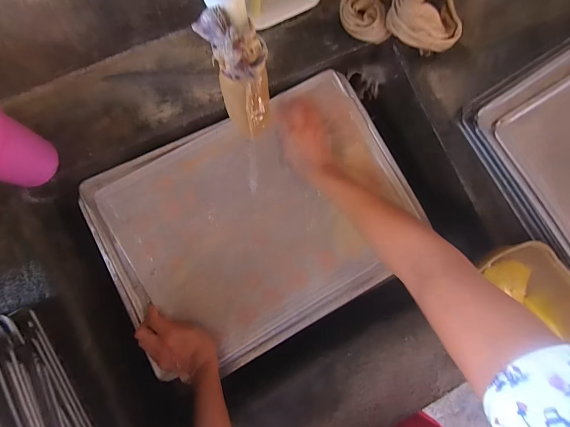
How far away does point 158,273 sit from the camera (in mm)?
519

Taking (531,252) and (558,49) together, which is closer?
(531,252)

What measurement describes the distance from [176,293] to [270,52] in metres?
0.417

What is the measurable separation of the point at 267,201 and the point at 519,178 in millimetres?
383

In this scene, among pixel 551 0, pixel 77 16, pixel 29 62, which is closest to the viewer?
pixel 77 16

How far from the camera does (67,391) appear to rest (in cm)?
42.5

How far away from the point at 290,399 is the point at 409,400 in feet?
0.615

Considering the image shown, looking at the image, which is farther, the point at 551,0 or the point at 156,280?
the point at 551,0

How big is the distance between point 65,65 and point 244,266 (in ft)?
1.369

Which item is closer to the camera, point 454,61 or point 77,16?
point 77,16

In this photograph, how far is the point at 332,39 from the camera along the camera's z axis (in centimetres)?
54.3

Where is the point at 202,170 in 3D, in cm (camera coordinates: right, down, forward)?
(-13.3, -6.9, 52.6)

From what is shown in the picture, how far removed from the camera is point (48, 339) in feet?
1.488

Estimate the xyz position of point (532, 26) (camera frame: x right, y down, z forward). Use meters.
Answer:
(0.426, -0.322, 0.560)

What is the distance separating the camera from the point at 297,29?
1.767 feet

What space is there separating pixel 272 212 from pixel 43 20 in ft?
1.281

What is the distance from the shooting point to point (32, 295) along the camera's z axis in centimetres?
46.2

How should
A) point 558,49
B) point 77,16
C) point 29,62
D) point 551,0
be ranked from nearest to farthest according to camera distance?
point 77,16, point 29,62, point 558,49, point 551,0

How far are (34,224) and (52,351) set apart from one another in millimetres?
190

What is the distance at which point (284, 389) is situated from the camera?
489 mm

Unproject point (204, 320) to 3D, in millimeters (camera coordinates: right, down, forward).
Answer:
(-129, 173, 525)

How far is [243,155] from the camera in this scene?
0.526 metres

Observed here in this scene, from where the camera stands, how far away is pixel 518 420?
0.189m
